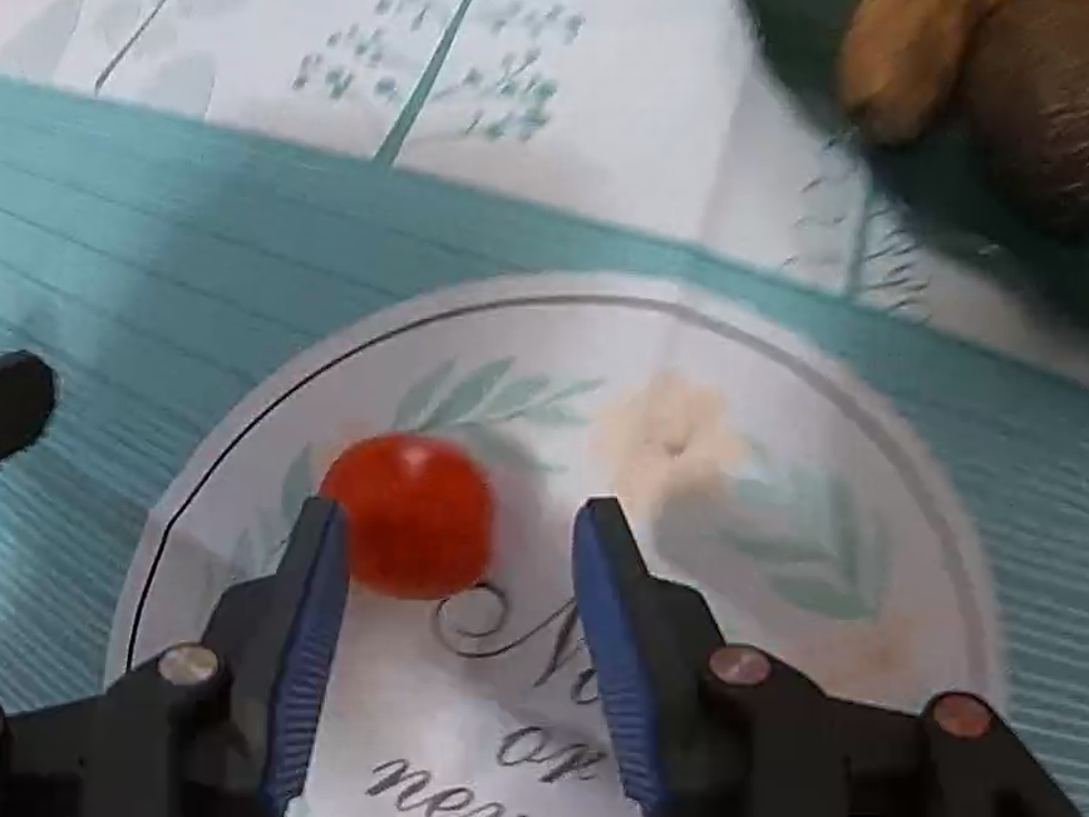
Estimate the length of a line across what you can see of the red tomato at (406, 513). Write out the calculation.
Actual size ≈ 3.2 cm
Endpoints: (406, 433), (406, 598)
Size in the image = 598 − 433 = 165 px
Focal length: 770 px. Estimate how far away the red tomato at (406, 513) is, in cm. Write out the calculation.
Distance = focal length × actual size / size in the image = 770 × 3.2 / 165 = 14.9 cm
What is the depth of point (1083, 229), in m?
0.136
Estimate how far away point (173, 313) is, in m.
0.202
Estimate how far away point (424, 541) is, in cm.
14.0
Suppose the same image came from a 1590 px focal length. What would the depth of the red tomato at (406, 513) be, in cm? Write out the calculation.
Distance = focal length × actual size / size in the image = 1590 × 3.2 / 165 = 30.8 cm
